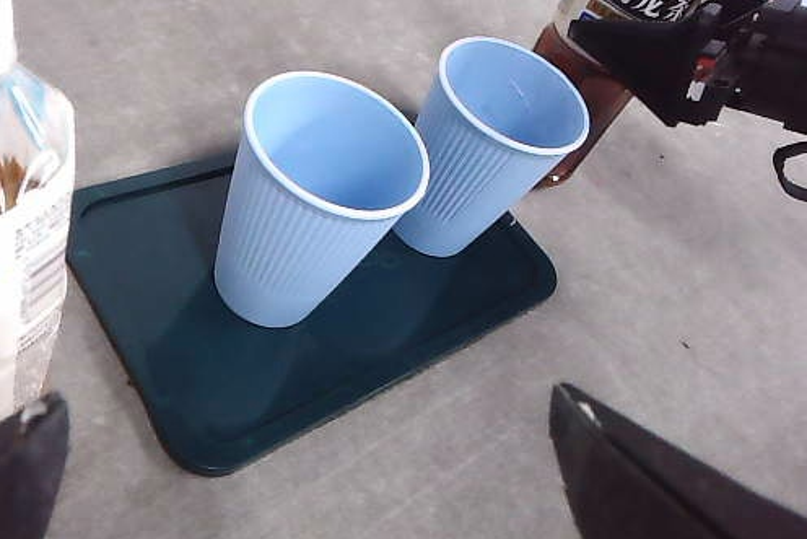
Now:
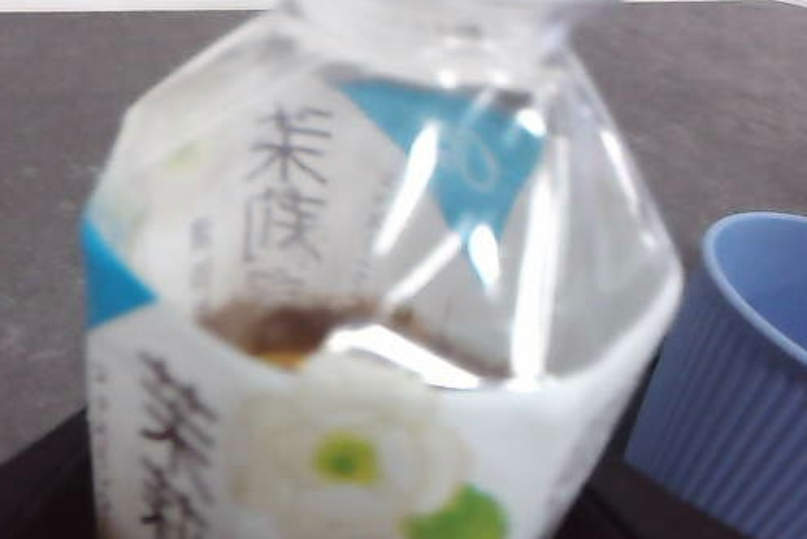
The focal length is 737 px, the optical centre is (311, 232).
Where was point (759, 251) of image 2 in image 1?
[301, 99]
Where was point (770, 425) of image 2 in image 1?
[265, 210]
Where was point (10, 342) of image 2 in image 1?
out of view
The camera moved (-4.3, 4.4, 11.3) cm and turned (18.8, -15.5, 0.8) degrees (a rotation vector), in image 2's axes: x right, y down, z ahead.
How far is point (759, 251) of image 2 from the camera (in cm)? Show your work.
Match in image 1: (301, 99)
Lens distortion: small
Corrected for the turn = (301, 99) rotated by (-18.8, 15.5, -0.8) degrees = (506, 343)
Disparity in x = 506 − 759 = -253 px
Pixels from centre = 506 − 311 = 195 px
Depth = (focal length × move right − pixels from centre × move ahead) ÷ disparity = (737 × (-4.3) − 195 × 11.3) ÷ (-253) = (-3169.1 − 2203.5) ÷ (-253) = -5372.6 ÷ (-253) = 21.2 cm
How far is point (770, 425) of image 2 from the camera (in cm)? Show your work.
Match in image 1: (265, 210)
Lens distortion: small
Corrected for the turn = (265, 210) rotated by (-18.8, 15.5, -0.8) degrees = (473, 462)
Disparity in x = 473 − 770 = -297 px
Pixels from centre = 473 − 311 = 162 px
Depth = (focal length × move right − pixels from centre × move ahead) ÷ disparity = (737 × (-4.3) − 162 × 11.3) ÷ (-297) = (-3169.1 − 1830.6) ÷ (-297) = -4999.7 ÷ (-297) = 16.8 cm
